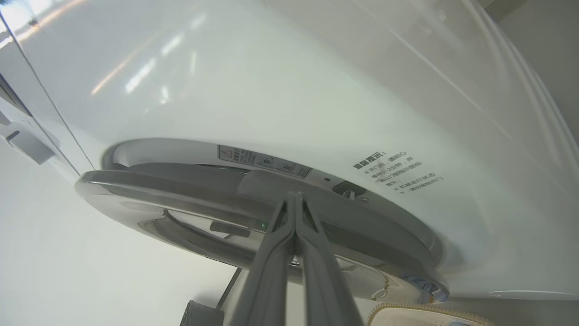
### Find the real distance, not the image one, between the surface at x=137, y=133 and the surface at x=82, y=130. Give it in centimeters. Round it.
7 centimeters

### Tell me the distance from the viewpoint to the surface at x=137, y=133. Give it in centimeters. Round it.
15 centimeters

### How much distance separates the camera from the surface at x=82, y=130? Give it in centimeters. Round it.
18 centimeters

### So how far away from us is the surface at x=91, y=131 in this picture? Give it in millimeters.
173 millimeters

